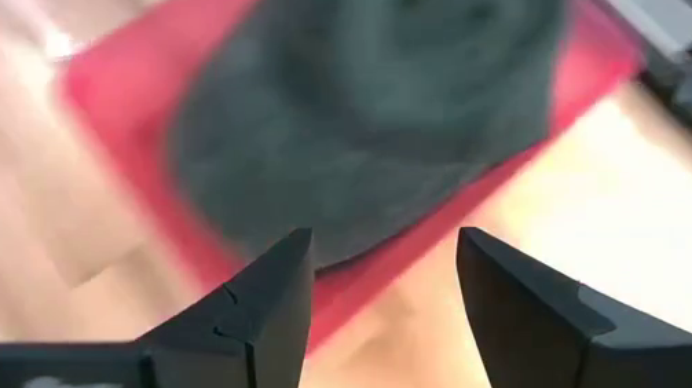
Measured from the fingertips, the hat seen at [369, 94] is 0.112 metres away.
